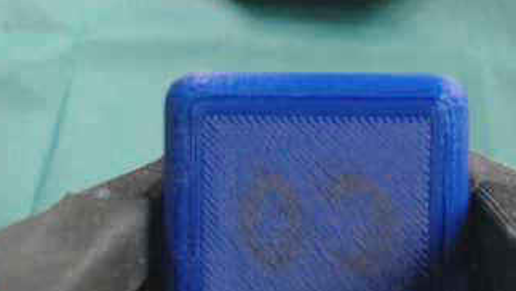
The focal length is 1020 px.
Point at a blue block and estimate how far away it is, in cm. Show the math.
Location: (320, 187)
Endpoints: (166, 219), (465, 219)
Span in pixels = 465 - 166 = 299 px
Real span ~ 3.8 cm
Distance = focal length * real span / span in pixels = 1020 * 3.8 / 299 = 13.0 cm
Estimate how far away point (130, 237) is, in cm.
13.0
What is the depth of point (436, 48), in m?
0.604
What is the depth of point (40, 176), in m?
0.529
